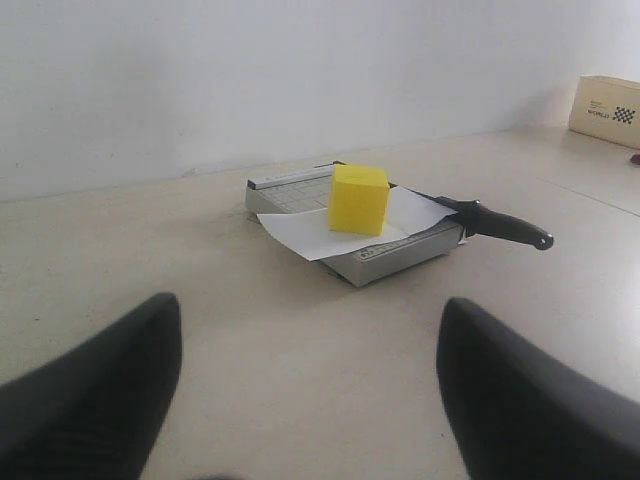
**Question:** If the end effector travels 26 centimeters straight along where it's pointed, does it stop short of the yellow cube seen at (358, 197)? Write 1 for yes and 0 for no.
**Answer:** 1

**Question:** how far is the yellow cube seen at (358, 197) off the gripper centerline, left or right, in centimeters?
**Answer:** Right by 5.6 centimeters

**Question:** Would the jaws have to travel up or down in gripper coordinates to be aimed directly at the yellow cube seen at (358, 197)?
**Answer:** Down

